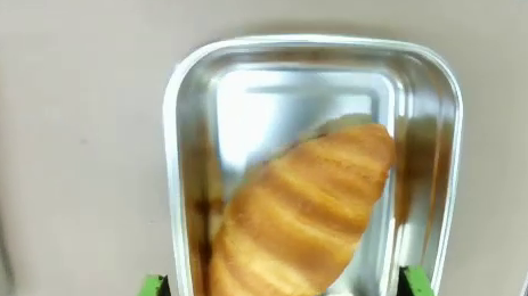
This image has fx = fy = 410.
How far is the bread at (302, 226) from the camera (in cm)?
21.0
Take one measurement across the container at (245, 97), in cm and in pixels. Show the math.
True size ≈ 12.5 cm
Edge pixels: (171, 214), (452, 206)
Size in the image = sqrt((452 - 171)^2 + (214 - 206)^2) = 281 px
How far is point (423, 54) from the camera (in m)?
0.154
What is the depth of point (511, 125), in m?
0.219
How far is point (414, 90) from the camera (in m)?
0.194
